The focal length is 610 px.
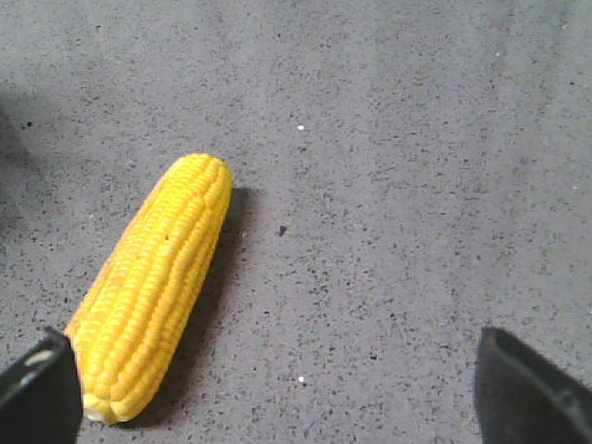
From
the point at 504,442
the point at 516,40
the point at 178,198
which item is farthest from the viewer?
the point at 516,40

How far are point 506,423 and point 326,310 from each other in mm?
226

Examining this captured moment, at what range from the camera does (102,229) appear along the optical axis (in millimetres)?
373

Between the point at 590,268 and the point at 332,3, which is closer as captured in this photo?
the point at 590,268

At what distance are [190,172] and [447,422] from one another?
18.1 cm

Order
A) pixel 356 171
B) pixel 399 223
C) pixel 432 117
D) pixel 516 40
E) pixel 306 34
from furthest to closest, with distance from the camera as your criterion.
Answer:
1. pixel 306 34
2. pixel 516 40
3. pixel 432 117
4. pixel 356 171
5. pixel 399 223

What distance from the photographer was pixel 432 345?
0.303 meters

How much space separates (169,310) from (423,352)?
124 millimetres

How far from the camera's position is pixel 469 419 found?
10.89 inches

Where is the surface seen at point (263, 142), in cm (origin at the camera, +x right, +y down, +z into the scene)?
(-2.3, -5.5, 41.7)

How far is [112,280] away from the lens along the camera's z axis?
0.284m

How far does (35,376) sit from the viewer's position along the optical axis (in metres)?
0.087

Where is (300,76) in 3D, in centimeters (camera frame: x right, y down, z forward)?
(0.3, -11.2, 46.7)

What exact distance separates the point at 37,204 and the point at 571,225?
1.063 ft

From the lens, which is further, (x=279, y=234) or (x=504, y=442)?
(x=279, y=234)

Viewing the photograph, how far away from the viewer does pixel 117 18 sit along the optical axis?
1.817 ft

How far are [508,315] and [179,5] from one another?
1.344ft

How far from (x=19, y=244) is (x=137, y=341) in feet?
0.482

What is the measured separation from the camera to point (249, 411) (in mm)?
286

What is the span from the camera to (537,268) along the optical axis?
0.329 m

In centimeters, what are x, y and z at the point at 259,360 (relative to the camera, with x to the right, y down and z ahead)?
(-1.8, 6.8, 30.3)

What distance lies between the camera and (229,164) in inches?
15.90

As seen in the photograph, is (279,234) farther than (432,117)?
No
